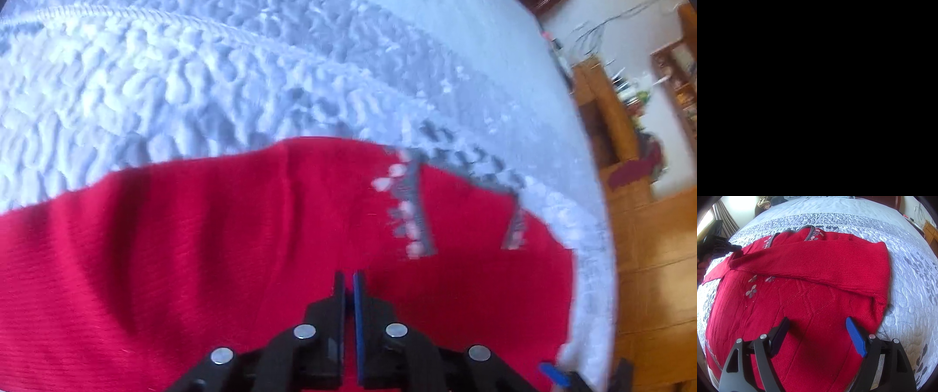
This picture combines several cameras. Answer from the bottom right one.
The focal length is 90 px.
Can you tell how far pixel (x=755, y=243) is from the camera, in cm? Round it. 26cm
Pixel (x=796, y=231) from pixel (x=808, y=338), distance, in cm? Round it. 29cm
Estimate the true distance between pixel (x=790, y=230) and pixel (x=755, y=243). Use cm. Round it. 16cm
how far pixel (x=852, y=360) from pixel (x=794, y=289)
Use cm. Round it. 13cm
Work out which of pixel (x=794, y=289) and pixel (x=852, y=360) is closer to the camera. pixel (x=852, y=360)
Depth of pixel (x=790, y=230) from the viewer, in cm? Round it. 24cm
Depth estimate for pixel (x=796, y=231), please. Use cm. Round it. 24cm
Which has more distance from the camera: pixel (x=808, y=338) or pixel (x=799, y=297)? pixel (x=799, y=297)
